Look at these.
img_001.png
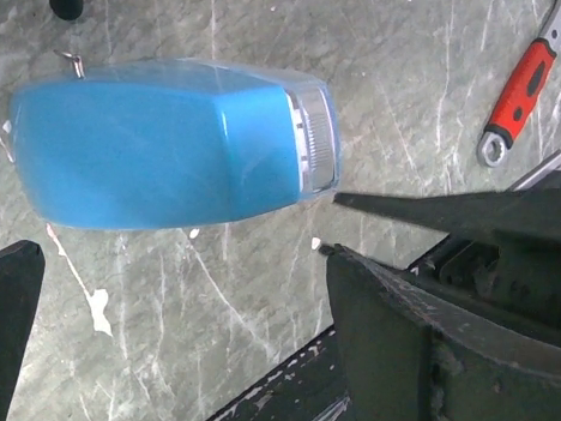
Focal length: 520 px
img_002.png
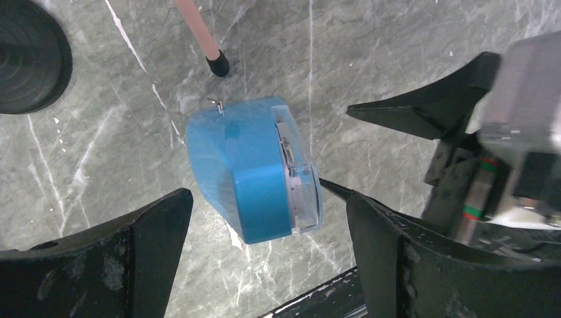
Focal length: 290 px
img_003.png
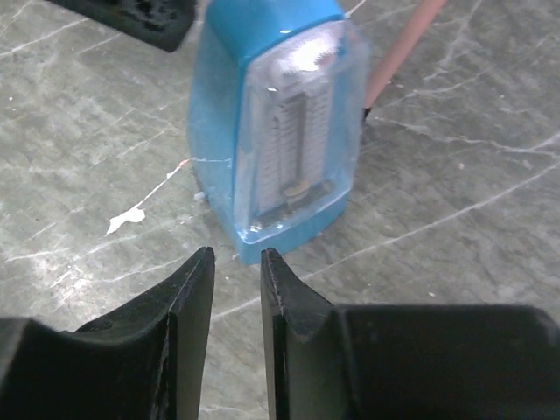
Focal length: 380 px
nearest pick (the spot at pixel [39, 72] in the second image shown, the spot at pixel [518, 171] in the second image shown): The spot at pixel [518, 171] in the second image shown.
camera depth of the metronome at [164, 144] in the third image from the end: 16 centimetres.
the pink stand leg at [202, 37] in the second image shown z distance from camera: 25 centimetres.
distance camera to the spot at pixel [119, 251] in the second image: 8 centimetres.
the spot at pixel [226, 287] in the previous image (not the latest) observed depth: 36 centimetres.
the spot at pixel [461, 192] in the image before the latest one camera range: 14 centimetres.
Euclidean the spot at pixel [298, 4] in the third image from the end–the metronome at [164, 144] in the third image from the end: 26 centimetres.
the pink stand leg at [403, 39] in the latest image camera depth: 26 centimetres.
